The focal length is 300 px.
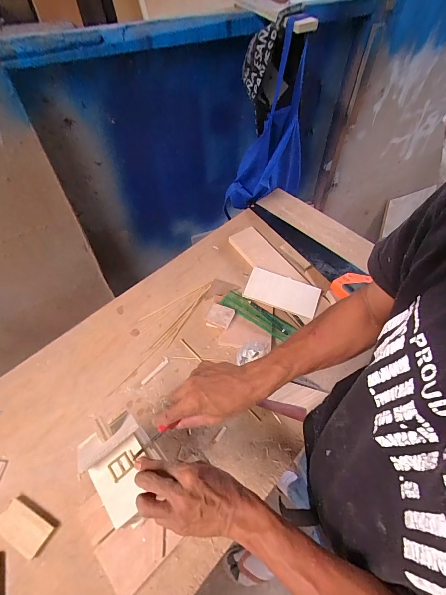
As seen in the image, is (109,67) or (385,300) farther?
(109,67)

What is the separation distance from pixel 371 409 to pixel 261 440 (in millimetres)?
308

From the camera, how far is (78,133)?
0.769 metres

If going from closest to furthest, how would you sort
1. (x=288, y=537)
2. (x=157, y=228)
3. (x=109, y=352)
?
(x=288, y=537) → (x=109, y=352) → (x=157, y=228)

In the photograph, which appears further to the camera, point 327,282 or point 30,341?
point 30,341

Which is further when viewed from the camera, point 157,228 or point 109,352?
point 157,228

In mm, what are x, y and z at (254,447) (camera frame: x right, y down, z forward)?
(60, 285, 568)

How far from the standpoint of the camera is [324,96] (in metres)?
1.064

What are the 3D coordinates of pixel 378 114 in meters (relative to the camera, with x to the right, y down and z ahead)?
(0.709, -0.833, 1.339)

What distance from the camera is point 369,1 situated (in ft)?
3.237

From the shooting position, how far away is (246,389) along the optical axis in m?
0.403

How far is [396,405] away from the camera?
278 mm

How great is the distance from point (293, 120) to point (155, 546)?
112.1cm

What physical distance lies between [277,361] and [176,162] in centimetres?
83.4

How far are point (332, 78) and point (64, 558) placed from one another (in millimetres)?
1440

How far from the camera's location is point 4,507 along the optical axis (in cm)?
50.7

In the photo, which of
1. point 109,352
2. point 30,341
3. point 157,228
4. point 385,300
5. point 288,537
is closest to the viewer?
point 288,537

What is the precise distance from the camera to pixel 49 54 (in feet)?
2.015

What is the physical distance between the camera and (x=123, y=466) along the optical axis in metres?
0.412

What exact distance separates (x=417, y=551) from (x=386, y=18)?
1552 mm

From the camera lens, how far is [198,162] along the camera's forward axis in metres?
1.008

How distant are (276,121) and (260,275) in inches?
19.84

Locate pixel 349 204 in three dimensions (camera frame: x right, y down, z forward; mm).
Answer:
(670, -494, 1566)
